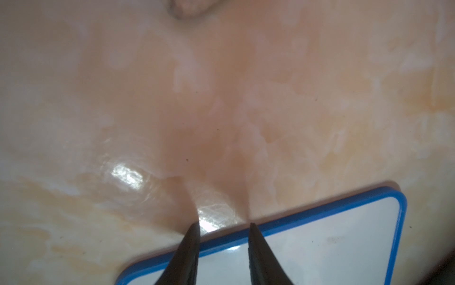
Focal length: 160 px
1. tcp to the blue-rimmed whiteboard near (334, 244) along the approach axis, how far
In cm, please.
1.1 cm
2. My camera shows the blue-rimmed whiteboard; should I move up or down in this frame to point straight at it?
Down
3. How much left-right adjustment before the fingers are lined up with the blue-rimmed whiteboard? In cm, please.
8.2 cm right
